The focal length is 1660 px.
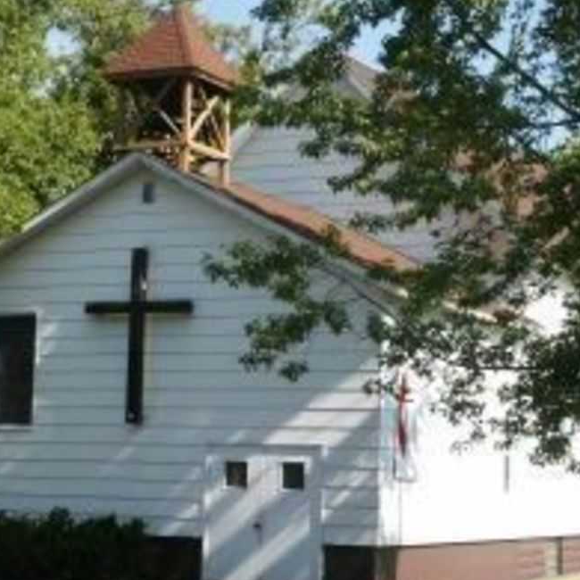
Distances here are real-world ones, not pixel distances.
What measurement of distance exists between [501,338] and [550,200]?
62.2 inches

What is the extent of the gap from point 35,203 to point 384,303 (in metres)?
10.5

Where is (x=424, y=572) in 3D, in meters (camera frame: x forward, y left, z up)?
(24.00, -1.94, -4.09)

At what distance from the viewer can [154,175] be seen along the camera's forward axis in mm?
25491

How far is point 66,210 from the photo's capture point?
26079mm

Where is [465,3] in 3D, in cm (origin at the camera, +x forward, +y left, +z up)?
(1699, -179, 293)

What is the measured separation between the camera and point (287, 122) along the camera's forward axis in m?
18.8

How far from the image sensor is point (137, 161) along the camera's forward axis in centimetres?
2550

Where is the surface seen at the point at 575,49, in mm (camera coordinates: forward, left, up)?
(17331, -2978, 2504)

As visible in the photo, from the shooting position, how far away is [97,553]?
2375 cm

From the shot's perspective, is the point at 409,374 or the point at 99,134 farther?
the point at 99,134

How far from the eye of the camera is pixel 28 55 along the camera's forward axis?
3175cm

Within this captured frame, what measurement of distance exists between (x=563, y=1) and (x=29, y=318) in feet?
40.1

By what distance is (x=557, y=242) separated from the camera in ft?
55.7

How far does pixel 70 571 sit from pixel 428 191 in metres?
9.56

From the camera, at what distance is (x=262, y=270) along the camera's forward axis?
61.2 feet

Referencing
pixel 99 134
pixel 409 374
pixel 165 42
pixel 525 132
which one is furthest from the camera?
pixel 99 134

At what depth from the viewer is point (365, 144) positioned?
18062mm

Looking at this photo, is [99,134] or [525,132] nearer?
[525,132]

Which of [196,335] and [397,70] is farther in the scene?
[196,335]

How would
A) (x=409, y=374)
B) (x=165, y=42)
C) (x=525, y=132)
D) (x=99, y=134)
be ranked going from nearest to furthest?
1. (x=525, y=132)
2. (x=409, y=374)
3. (x=165, y=42)
4. (x=99, y=134)

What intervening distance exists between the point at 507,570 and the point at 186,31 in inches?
406

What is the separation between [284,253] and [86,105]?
1917 cm
